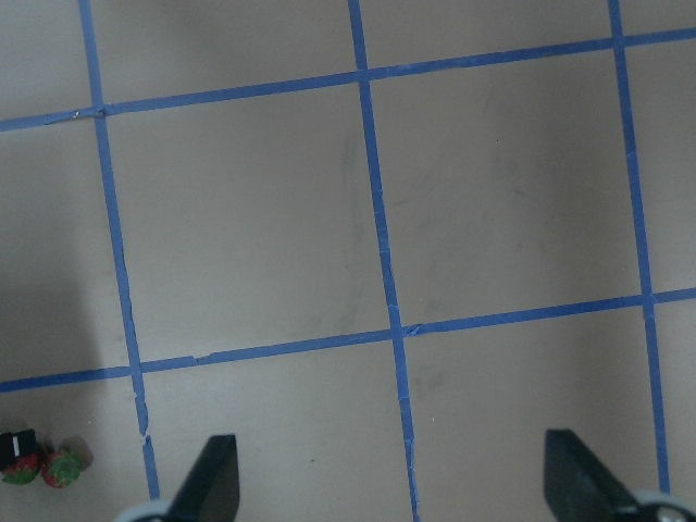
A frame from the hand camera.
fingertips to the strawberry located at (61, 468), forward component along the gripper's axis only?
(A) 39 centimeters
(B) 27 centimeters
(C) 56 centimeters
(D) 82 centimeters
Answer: B
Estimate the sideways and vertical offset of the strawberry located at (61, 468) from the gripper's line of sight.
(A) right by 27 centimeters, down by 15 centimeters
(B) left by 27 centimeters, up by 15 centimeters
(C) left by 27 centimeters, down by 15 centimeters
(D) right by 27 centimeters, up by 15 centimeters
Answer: C
